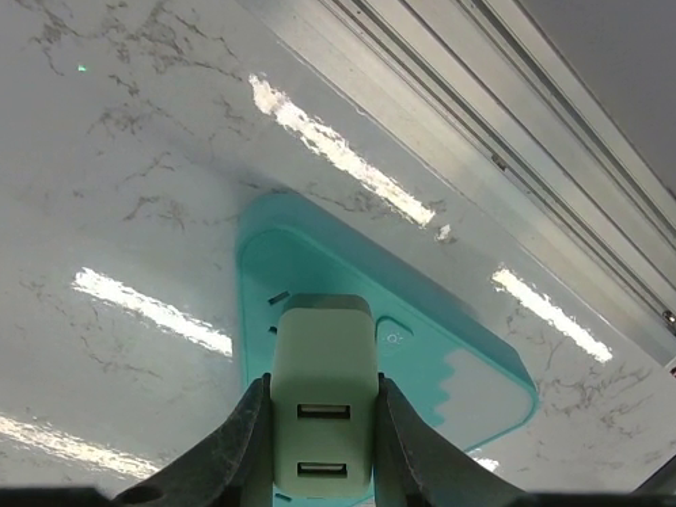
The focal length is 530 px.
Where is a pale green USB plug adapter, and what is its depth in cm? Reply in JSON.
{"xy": [325, 368], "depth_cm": 12.9}
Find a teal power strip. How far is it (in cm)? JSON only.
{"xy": [295, 250], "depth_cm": 17.3}
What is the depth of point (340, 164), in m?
0.193
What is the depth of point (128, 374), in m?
0.215
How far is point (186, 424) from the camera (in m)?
0.235
